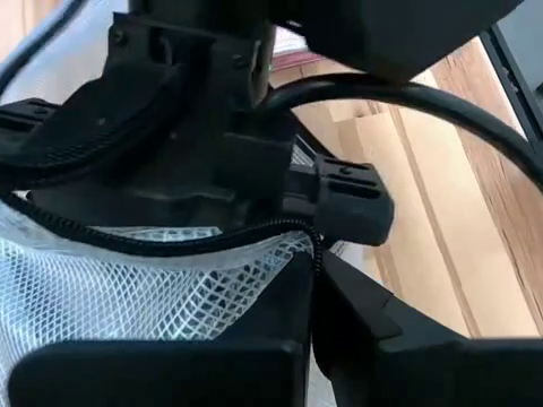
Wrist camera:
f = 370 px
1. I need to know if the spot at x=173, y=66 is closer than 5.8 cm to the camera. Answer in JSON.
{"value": false}
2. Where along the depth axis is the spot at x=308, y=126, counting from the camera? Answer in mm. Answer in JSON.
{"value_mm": 266}
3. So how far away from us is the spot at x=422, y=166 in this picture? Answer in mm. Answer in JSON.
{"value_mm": 258}
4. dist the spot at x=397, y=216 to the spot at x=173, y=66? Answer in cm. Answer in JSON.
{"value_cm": 18.4}
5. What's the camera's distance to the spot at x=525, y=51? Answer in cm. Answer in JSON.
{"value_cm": 29.0}
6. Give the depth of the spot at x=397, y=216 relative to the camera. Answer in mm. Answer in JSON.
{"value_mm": 247}
